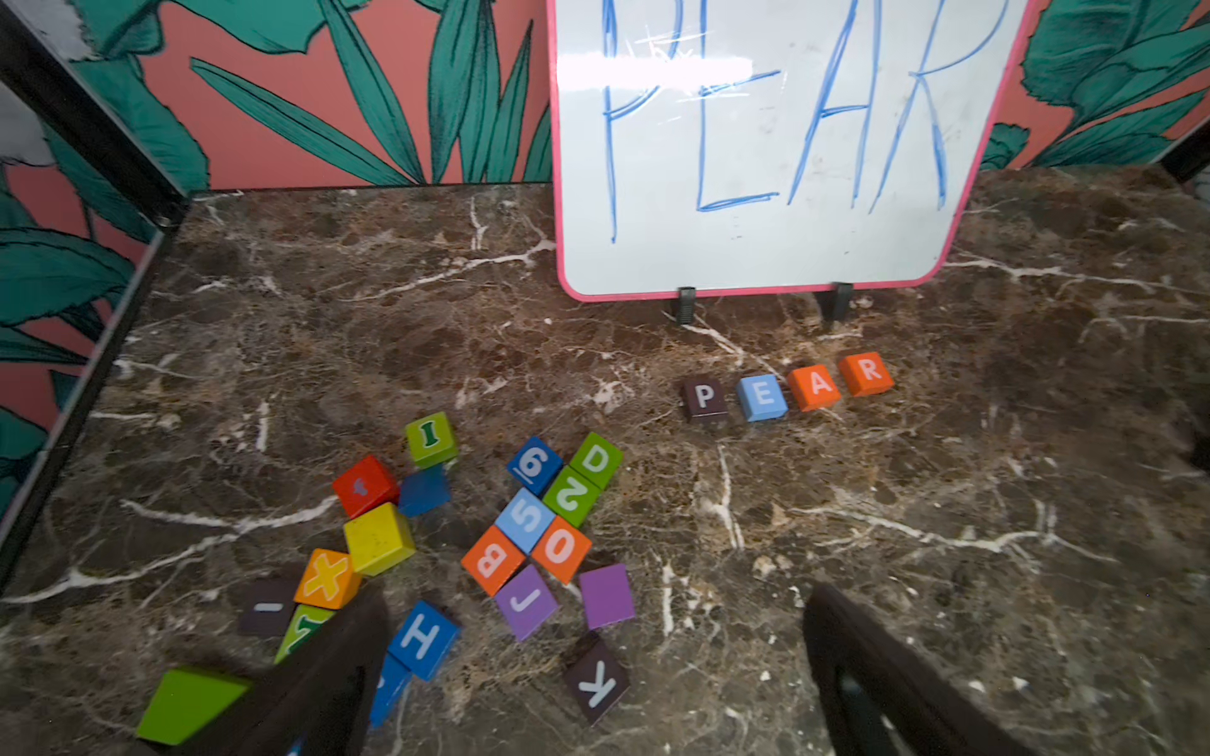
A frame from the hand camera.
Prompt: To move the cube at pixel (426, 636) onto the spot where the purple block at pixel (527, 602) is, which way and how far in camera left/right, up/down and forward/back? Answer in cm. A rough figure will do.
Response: right: 6; up: 1; forward: 1

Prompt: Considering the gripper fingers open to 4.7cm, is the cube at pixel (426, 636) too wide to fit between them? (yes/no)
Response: No.

